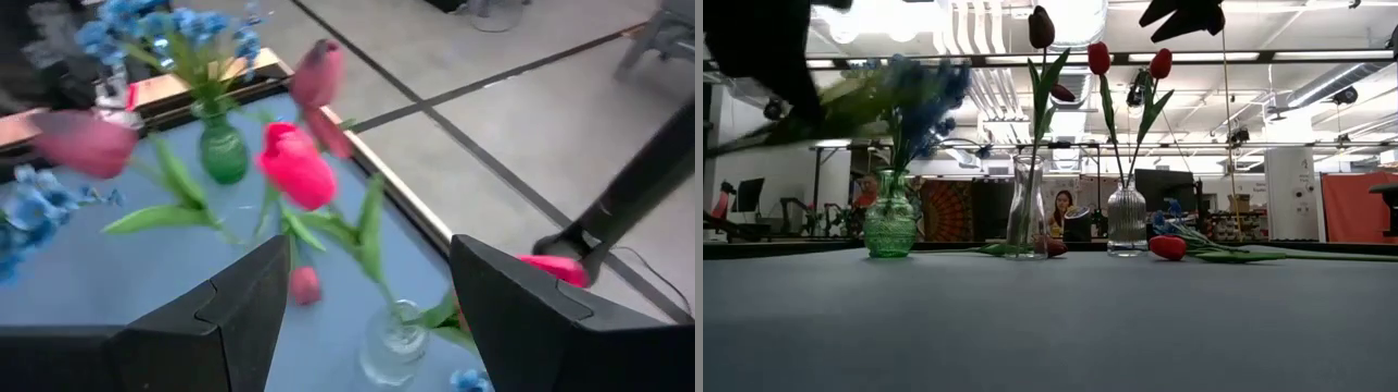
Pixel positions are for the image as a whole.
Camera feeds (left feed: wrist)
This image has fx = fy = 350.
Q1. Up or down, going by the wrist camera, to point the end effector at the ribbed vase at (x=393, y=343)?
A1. down

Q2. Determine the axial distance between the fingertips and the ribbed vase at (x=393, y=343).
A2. approximately 15.3cm

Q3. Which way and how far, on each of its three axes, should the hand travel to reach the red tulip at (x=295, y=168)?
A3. left by 3.3cm, up by 1.0cm, forward by 5.6cm

